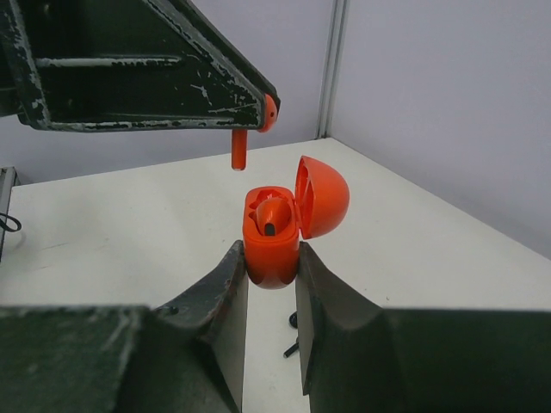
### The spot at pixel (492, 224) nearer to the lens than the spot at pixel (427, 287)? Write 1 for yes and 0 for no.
0

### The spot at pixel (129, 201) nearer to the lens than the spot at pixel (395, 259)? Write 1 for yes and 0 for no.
0

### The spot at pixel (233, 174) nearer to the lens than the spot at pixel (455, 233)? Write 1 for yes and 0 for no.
0

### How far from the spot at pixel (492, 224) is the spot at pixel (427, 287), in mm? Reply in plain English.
The estimated distance from the spot at pixel (492, 224) to the spot at pixel (427, 287) is 256 mm.

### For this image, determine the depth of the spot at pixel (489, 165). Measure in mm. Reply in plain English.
The spot at pixel (489, 165) lies at roughly 575 mm from the camera.

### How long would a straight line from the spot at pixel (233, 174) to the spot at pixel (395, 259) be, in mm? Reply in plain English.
The Euclidean distance from the spot at pixel (233, 174) to the spot at pixel (395, 259) measures 349 mm.

